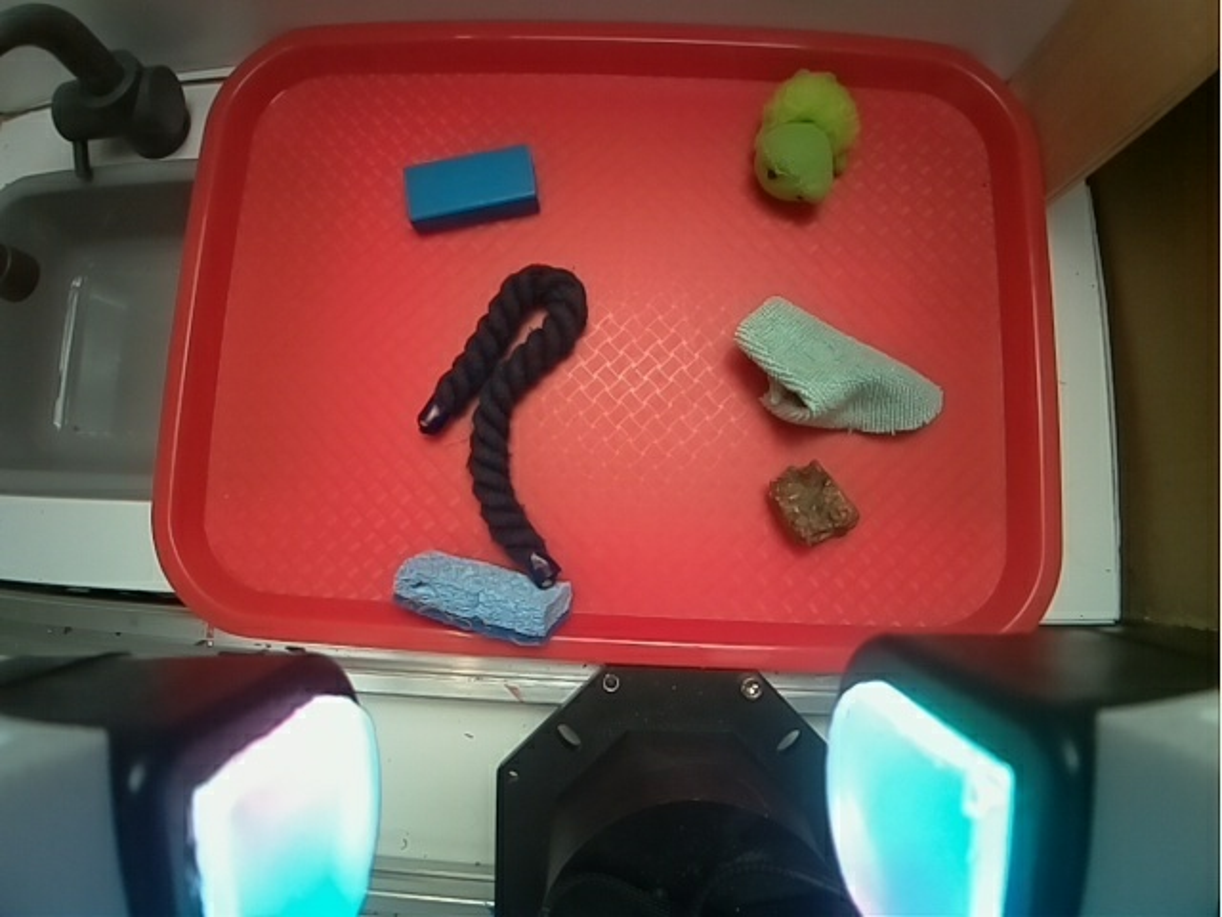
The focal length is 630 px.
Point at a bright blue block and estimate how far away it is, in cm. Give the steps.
Location: (472, 186)
Opposite edges: (405, 201), (534, 177)
Apparent size = sqrt((534 - 405)^2 + (201 - 177)^2) = 131 px
True size ≈ 6.1 cm
Depth = focal length * true size / apparent size = 630 * 6.1 / 131 = 29.3 cm
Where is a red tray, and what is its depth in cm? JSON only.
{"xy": [611, 42], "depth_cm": 29.1}
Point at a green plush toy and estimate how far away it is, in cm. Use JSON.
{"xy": [802, 132], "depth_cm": 27.2}
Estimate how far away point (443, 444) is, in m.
0.288
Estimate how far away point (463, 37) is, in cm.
29.3
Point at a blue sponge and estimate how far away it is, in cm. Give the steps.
Location: (480, 595)
Opposite edges: (395, 575), (562, 619)
Apparent size = sqrt((562 - 395)^2 + (619 - 575)^2) = 173 px
True size ≈ 7.3 cm
Depth = focal length * true size / apparent size = 630 * 7.3 / 173 = 26.6 cm
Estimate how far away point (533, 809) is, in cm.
24.9
